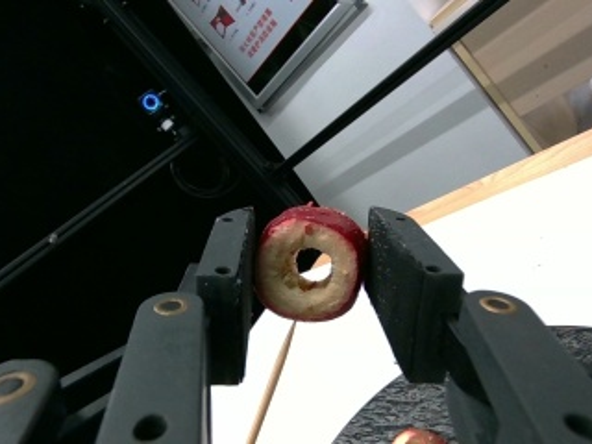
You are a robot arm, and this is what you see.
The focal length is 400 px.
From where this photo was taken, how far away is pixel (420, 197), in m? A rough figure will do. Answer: around 1.62 m
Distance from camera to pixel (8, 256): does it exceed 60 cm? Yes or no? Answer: yes
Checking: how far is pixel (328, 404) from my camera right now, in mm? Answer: around 309 mm
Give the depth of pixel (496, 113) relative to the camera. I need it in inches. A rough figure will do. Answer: around 53 in
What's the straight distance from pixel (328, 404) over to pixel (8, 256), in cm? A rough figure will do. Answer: around 105 cm
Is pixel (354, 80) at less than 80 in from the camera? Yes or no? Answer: yes
